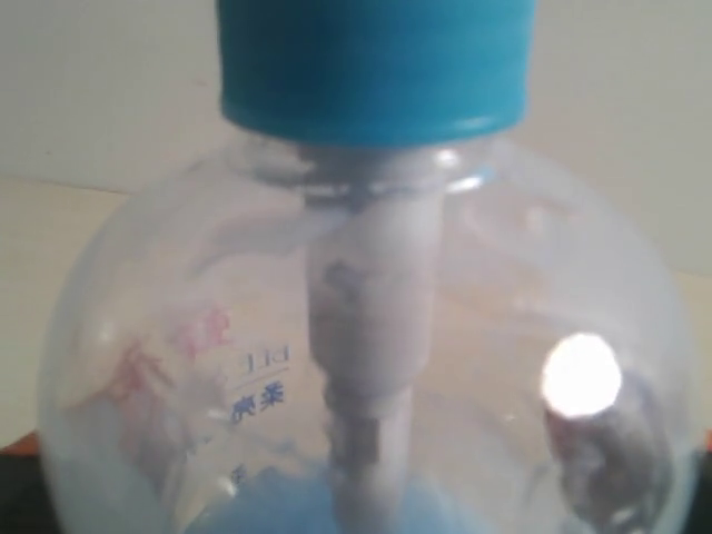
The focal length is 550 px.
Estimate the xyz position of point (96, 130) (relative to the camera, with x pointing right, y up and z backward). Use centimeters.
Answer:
(-23.7, 10.6, -50.8)

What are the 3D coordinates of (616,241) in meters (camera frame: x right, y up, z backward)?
(0.211, 0.003, -0.445)

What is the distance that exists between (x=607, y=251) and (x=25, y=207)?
51.6 cm

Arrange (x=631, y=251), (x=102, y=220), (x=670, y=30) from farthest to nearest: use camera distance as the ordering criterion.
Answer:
1. (x=102, y=220)
2. (x=631, y=251)
3. (x=670, y=30)

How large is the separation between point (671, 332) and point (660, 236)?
0.094 meters

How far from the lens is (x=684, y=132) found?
41.5 cm

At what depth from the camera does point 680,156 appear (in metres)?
0.424

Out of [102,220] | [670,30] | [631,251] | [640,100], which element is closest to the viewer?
[670,30]

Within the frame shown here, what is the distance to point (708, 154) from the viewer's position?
420 millimetres

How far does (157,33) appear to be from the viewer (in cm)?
44.7

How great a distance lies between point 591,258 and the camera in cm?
41.9

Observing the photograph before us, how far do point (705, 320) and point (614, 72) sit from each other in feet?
0.654

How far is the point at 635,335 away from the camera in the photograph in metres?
0.387

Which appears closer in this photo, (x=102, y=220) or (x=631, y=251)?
(x=631, y=251)

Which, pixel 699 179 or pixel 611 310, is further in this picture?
pixel 699 179

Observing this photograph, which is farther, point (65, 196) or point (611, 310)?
point (65, 196)

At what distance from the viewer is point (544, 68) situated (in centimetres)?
40.8

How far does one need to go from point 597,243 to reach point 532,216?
6.0cm

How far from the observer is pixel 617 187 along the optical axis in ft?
1.467

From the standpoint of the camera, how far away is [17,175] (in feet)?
1.810

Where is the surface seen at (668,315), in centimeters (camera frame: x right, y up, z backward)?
(23.6, -5.3, -41.8)

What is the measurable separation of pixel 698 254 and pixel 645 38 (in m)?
0.191

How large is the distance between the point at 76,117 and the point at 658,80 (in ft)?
1.586
